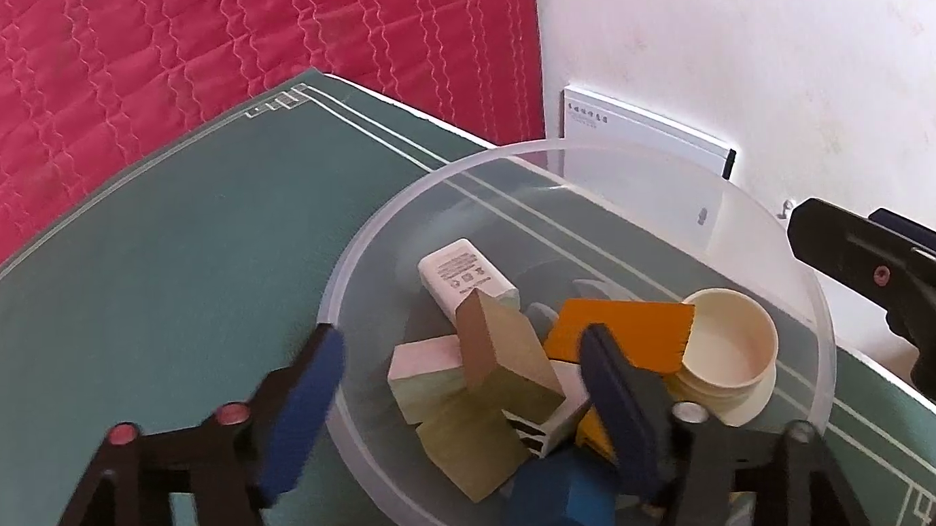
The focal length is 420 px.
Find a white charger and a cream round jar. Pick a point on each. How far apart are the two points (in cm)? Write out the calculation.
White charger: at (461, 278), depth ≈ 18.6 cm
Cream round jar: at (730, 353), depth ≈ 13.5 cm
Gap in the image plane ≈ 10.9 cm
Depth gap = 18.6 - 13.5 = 5.1 cm
Total distance = √(gap in the image plane² + depth gap²) = √(10.9² + 5.1²) = 12.0 cm
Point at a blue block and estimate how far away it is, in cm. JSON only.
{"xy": [560, 499], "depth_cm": 10.8}
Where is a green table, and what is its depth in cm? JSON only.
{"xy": [141, 285], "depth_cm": 23.6}
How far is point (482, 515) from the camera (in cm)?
12.6
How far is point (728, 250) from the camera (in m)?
0.200
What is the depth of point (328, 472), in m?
0.142
